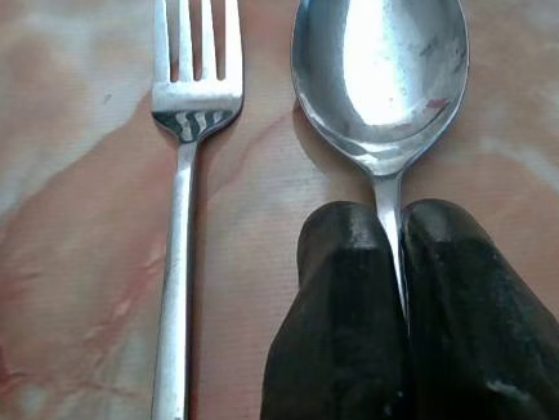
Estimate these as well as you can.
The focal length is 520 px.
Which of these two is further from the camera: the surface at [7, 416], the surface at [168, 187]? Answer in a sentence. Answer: Between the surface at [168, 187] and the surface at [7, 416], the one that lies farther from the camera is the surface at [168, 187].
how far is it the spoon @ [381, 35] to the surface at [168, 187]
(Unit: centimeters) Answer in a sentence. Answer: The estimated distance from the surface at [168, 187] to the spoon @ [381, 35] is 6.4 centimetres.
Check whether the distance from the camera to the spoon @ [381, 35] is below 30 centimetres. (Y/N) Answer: Y
